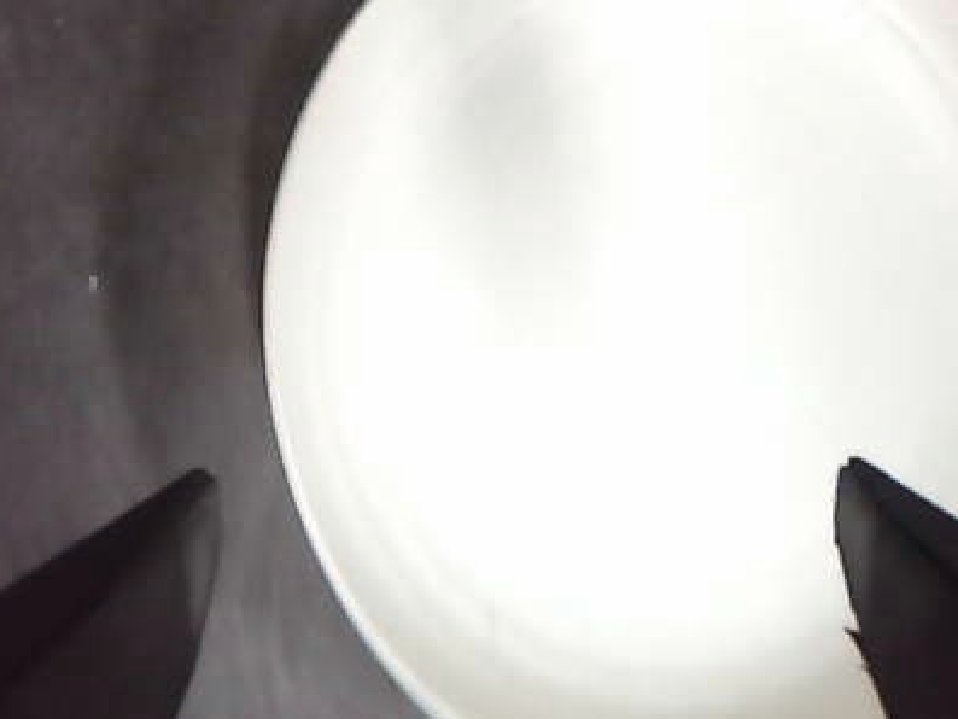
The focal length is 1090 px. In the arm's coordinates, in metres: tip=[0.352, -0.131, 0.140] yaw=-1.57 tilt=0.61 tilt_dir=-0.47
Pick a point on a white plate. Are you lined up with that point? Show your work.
White plate: at (688, 196)
Going straight down, the gripper lands at: (382, 468)
Error right in the image ≈ 0.071 m
Error up in the image ≈ 0.061 m
Image right, in the arm's axes = (cos(yaw), sin(yaw)) = (cos(-1.57), sin(-1.57)) = (0.001, -1.000)
Image up, in the arm's axes = (-sin(yaw), cos(yaw)) = (1.000, 0.001)
Move = error right · image right + error up · image up = 0.071 · (0.001, -1.000) + 0.061 · (1.000, 0.001) = (0.061, -0.071) m
New position = tip + move = (0.352, -0.131) + (0.061, -0.071) = (0.413, -0.202) m
Length of the move = √(0.061² + (-0.071)²) = 0.094 m
Lined up (within 0.02 m)? 0.094 ≥ 0.02, so no
